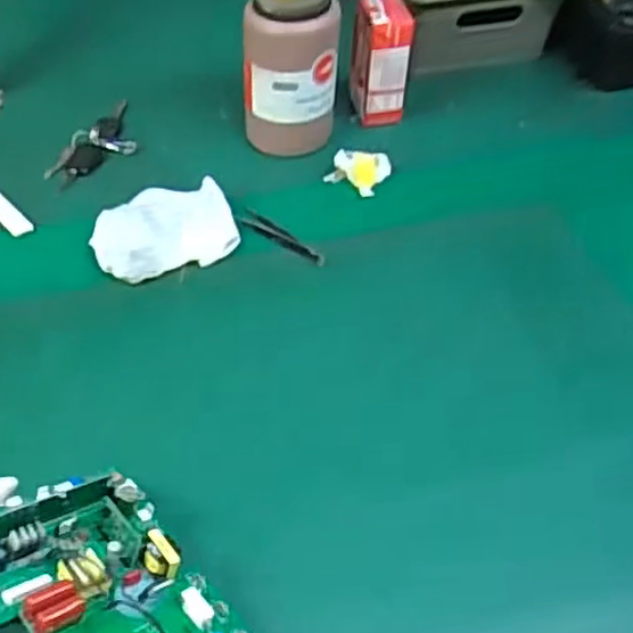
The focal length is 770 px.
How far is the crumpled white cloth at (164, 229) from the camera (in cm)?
70.9
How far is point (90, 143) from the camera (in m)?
0.817
